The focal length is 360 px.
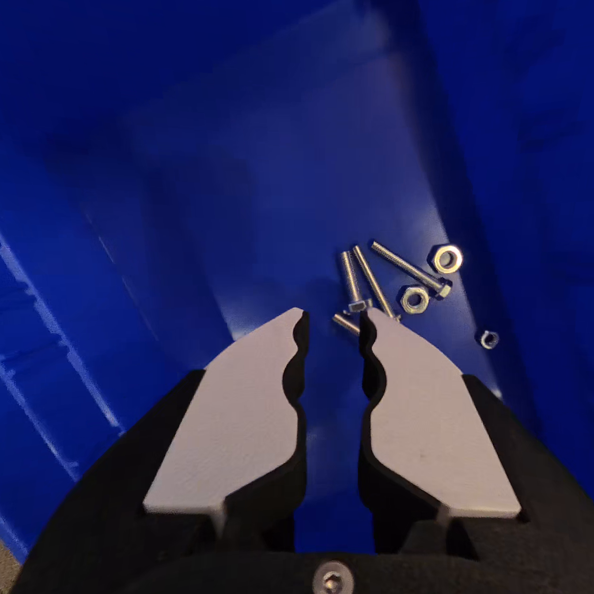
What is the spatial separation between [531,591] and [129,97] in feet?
0.70

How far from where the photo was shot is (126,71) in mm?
162

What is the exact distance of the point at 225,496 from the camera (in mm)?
62

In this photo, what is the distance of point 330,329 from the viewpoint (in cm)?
19.0

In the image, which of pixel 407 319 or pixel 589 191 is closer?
pixel 589 191

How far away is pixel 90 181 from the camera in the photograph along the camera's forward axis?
0.645ft

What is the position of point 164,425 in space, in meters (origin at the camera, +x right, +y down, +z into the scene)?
(-0.028, 0.029, 0.079)

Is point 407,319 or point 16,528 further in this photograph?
point 407,319

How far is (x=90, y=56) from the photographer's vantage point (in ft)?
0.48

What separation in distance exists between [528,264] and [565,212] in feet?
0.11

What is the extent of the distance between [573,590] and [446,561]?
2.0 cm

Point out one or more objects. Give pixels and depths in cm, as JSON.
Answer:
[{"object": "blue plastic bin", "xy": [143, 94], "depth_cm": 17.8}]

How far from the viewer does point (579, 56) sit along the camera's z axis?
8.8 cm

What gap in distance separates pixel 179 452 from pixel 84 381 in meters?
0.11

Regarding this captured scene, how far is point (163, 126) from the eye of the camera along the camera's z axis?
7.34 inches

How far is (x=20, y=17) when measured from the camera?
0.409ft

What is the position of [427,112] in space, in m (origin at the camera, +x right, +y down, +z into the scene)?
(0.060, -0.082, 0.166)

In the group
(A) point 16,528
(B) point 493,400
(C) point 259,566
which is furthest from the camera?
(A) point 16,528
